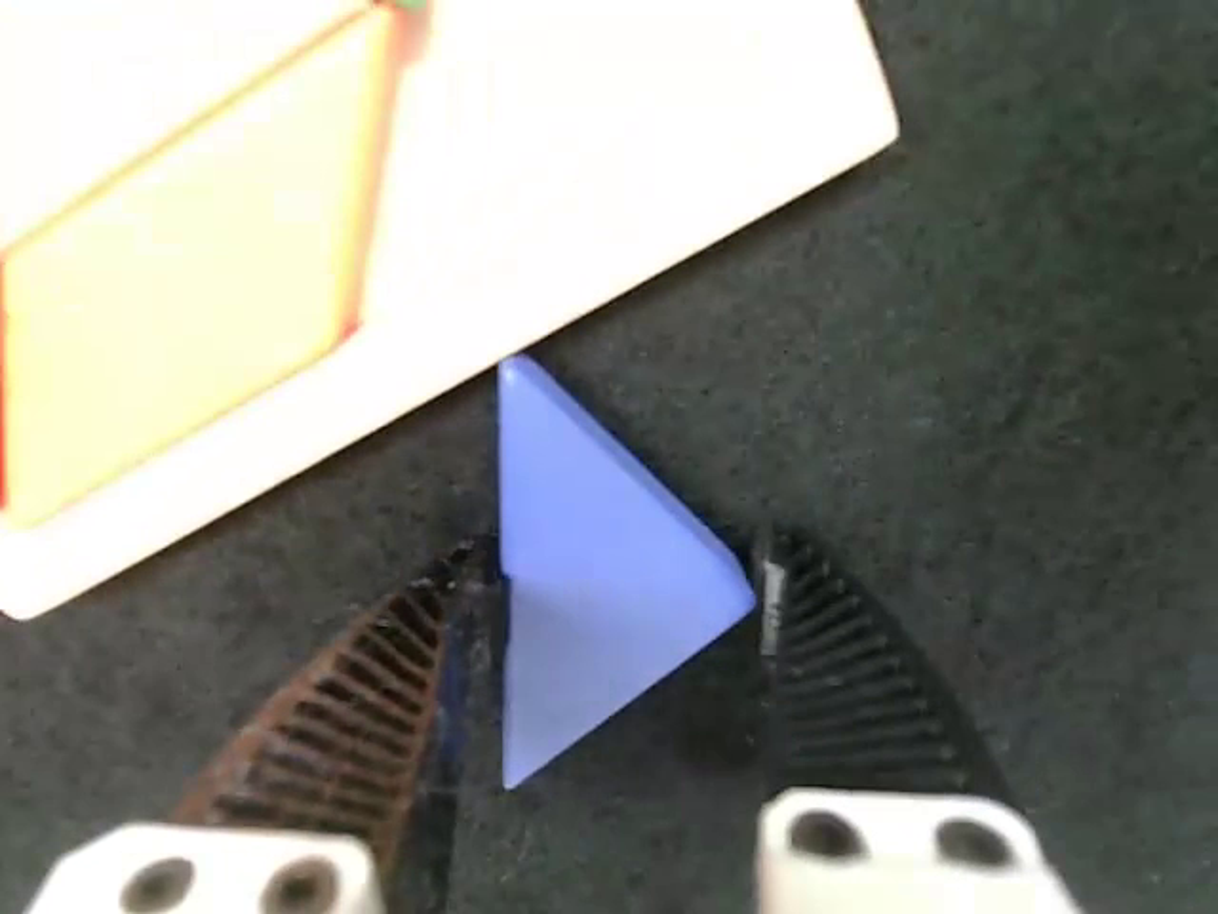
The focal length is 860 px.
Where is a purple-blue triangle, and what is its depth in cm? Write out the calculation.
Pixel: (623, 585)
Edges: (504, 572), (740, 569)
Span in pixels = sqrt((740 - 504)^2 + (572 - 569)^2) = 236 px
True span: about 3.3 cm
Distance = focal length * true span / span in pixels = 860 * 3.3 / 236 = 12.0 cm
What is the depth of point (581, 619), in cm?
11.9
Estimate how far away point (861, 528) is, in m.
0.121
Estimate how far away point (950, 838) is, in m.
0.076
